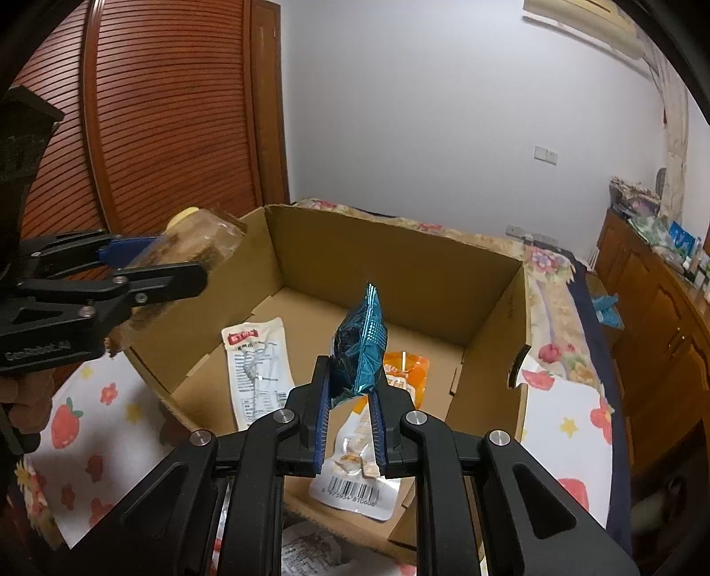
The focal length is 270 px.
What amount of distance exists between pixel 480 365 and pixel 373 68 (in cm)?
200.3

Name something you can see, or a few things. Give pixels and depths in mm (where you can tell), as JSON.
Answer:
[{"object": "white packet", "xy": [257, 367], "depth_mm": 259}, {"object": "blue foil packet", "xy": [360, 343], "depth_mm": 93}, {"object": "clear barcoded bag", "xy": [355, 483]}, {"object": "orange packet", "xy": [406, 370], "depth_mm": 257}, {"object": "strawberry-print sheet", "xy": [564, 425], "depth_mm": 194}]

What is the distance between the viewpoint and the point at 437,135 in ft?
5.073

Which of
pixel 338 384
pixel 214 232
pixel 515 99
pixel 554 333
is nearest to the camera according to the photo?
pixel 338 384

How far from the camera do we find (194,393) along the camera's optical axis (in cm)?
24.8

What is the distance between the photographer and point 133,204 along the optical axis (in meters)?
0.629

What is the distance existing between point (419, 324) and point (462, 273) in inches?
3.39

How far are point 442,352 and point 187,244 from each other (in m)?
0.268

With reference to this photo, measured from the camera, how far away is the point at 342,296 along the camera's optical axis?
1.133ft

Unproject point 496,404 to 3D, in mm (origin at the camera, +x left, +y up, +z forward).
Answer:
(-91, -68, 140)

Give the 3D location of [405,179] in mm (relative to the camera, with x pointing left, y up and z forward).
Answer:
(-418, 837, 1840)

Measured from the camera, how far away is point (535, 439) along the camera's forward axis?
0.193 m

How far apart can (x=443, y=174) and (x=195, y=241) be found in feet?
6.299

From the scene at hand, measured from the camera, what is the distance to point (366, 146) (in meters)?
1.799

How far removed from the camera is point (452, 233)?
1153mm

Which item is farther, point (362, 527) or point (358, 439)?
point (358, 439)

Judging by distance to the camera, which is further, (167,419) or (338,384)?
(167,419)

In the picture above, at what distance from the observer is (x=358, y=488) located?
0.564 ft
